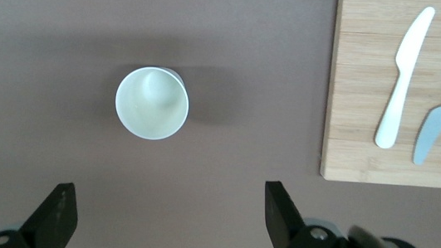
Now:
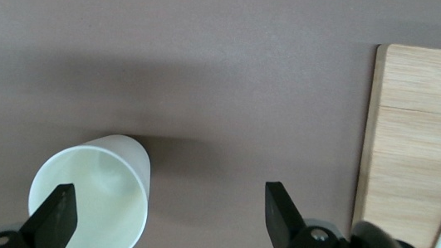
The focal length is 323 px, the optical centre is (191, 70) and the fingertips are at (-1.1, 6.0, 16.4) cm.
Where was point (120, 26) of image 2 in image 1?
out of view
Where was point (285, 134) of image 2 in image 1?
[276, 58]
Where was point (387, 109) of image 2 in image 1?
[346, 33]
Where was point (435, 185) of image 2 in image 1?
[380, 83]
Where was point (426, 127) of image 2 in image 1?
[373, 44]
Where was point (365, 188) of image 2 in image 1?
[332, 90]
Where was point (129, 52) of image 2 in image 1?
[162, 10]
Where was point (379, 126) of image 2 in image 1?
[340, 46]
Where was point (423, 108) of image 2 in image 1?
[371, 31]
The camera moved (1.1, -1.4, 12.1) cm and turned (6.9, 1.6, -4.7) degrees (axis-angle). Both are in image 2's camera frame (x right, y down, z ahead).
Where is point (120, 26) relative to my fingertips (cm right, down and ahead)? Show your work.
In image 1: out of view, so can't triangulate
Estimated depth ≈ 27.6 cm
Right of the camera = (x - centre x) * depth / focal length = (120 - 191) * 27.6 / 323 = -6.1 cm
Down from the camera = (y - centre y) * depth / focal length = (26 - 70) * 27.6 / 323 = -3.8 cm
From the fingertips = (right, down, depth) - fingertips = (-6.1, -3.8, 27.6) - (-1.1, 6.0, 16.4) = (-5.0, -9.8, 11.2) cm
Would closing now pinch that exact spot? no
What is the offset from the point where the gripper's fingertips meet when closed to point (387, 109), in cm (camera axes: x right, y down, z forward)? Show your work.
In image 1: (346, 33)
Lens distortion: small
Without the rotation = (346, 33) rotated by (-6.9, -1.6, 4.7) degrees = (335, 84)
Parallax in x = 335 - 387 = -52 px
Pixels from centre = 335 - 191 = 144 px
Depth = (focal length * move right - pixels from centre * move ahead) / parallax = (323 * 1.1 - 144 * 12.1) / (-52) = (355.3 - 1742.4) / (-52) = -1387.1 / (-52) = 26.7 cm
Right of the camera ≈ 16.4 cm
Down from the camera ≈ 3.2 cm
From the fingertips = (right, down, depth) - fingertips = (16.4, 3.2, 26.7) - (-1.1, 6.0, 16.4) = (17.5, -2.8, 10.3) cm
Would closing now pinch that exact spot? no
